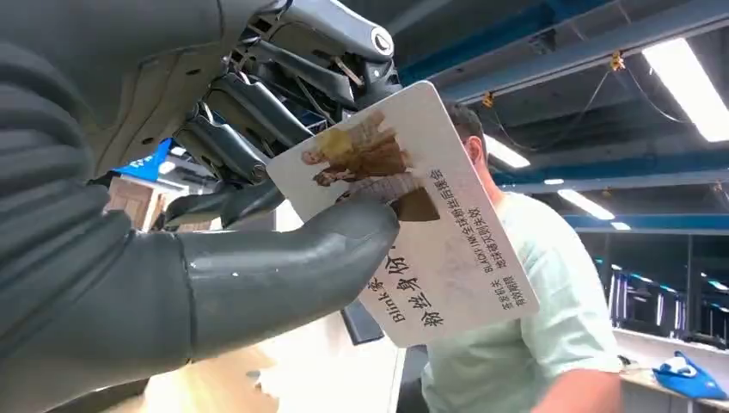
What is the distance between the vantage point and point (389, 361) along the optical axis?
58.8 centimetres

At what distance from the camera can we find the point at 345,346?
54.7 cm

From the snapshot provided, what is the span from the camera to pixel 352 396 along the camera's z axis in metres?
0.553

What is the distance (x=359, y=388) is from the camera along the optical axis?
0.559 metres

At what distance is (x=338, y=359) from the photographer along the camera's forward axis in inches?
21.31

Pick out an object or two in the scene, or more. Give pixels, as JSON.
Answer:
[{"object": "white rectangular card", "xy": [413, 216]}]

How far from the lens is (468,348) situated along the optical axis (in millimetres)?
731
